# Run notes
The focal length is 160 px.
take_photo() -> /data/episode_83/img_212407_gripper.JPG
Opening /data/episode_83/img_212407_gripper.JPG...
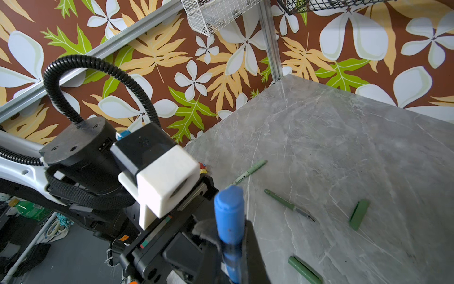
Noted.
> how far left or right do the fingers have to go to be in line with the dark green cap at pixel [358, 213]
Something like 9.8 inches to the right.
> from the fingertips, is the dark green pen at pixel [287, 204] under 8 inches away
No.
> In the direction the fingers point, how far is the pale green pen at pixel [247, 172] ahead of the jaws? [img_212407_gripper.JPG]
12.4 inches along the approach axis.
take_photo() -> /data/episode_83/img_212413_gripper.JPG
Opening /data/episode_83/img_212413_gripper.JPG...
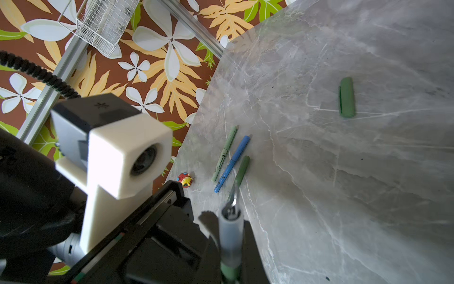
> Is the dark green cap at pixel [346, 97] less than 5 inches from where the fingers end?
No.
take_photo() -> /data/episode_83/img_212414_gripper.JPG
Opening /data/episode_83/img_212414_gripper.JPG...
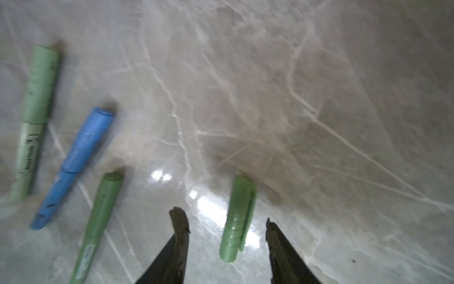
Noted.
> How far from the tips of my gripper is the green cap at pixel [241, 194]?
I estimate 0.9 inches.
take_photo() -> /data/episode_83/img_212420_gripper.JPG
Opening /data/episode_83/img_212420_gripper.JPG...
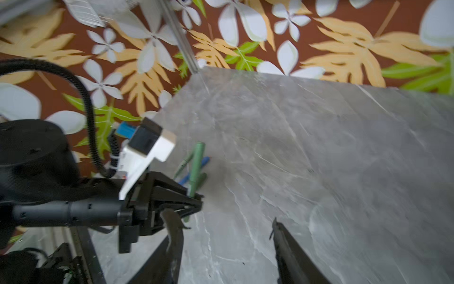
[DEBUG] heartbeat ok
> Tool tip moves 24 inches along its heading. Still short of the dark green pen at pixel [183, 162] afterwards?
No.
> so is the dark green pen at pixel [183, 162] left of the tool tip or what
Yes.
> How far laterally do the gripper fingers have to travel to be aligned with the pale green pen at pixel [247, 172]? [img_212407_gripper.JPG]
Looks like 2.6 inches to the right.
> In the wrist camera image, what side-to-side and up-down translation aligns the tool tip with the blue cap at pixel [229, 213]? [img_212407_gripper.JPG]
Adjust 0.1 inches to the right and 1.3 inches up.
